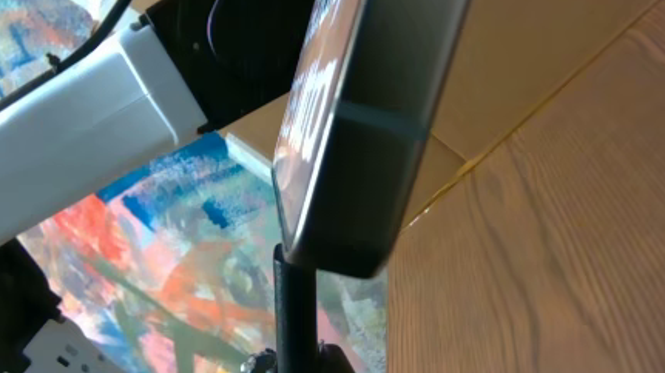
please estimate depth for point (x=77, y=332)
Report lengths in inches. roughly 12.0 in
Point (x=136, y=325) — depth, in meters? roughly 1.078 m
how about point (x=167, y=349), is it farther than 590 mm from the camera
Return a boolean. true
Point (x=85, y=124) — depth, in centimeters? roughly 21.4 cm
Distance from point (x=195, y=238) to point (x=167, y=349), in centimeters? roughly 33.1 cm
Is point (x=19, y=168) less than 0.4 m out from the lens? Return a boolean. true
